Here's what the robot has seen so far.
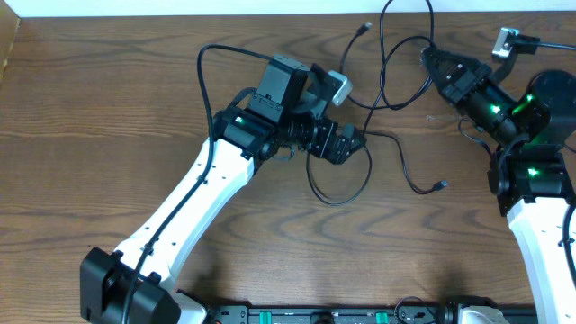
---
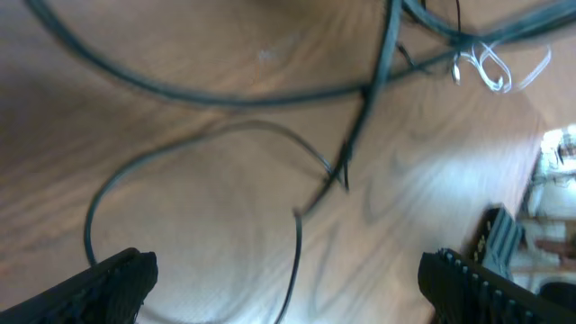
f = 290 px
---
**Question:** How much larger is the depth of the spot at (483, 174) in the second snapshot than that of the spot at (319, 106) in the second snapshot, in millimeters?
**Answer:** 128mm

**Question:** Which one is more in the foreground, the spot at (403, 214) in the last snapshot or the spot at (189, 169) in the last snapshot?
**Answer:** the spot at (189, 169) in the last snapshot

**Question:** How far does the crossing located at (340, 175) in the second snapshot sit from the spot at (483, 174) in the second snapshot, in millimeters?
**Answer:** 323mm

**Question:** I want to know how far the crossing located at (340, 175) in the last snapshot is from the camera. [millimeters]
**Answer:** 390mm

